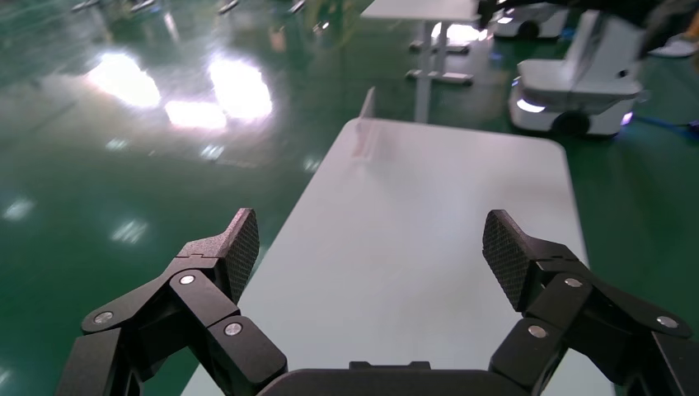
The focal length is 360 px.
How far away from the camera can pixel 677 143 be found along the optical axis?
151.1cm

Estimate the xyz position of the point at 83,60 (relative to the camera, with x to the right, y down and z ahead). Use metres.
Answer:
(-1.573, -0.836, 2.094)

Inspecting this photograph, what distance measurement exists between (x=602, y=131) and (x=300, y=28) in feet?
6.627

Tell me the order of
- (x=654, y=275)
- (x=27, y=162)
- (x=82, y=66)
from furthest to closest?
(x=82, y=66) → (x=27, y=162) → (x=654, y=275)

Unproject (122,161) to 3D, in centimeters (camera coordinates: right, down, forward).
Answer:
(-93.4, -16.8, 146.0)

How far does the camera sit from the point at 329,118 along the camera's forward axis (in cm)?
173.9

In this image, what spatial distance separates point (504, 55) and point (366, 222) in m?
2.048

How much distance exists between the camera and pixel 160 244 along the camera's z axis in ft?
3.818

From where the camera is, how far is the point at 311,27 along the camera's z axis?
258.9 centimetres

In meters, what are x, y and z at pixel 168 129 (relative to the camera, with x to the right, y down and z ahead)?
(-0.832, -0.332, 1.633)

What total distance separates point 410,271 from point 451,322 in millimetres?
113

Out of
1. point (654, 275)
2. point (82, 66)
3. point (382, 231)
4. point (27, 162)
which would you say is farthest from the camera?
point (82, 66)

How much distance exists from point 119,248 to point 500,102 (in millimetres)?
1793

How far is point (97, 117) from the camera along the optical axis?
1684mm

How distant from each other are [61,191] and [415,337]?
4.652 feet

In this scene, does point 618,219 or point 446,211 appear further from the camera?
point 618,219

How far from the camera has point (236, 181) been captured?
54.98 inches

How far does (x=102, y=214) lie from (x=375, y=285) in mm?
1105

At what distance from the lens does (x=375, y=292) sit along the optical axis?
2.035 ft

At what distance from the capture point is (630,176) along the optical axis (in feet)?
4.423

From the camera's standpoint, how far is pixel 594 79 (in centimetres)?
132.5

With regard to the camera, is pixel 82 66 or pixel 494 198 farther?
pixel 82 66

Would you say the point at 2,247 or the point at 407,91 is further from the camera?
the point at 407,91
